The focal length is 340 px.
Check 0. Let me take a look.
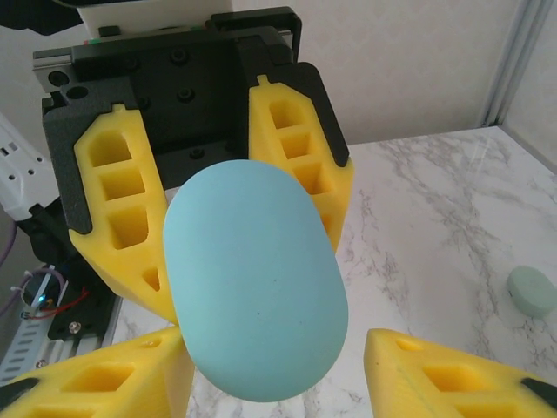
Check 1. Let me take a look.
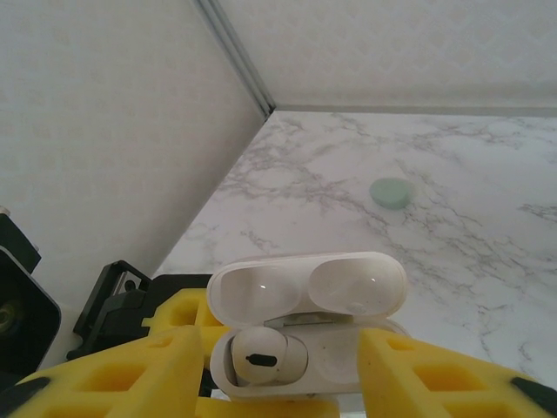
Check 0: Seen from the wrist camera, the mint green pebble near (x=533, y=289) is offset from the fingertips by 29.3 cm right.
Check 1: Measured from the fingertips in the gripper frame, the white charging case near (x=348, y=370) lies 2.0 cm right, 1.2 cm down and 0.1 cm forward.
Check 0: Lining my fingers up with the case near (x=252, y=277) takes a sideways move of 0.6 cm left.
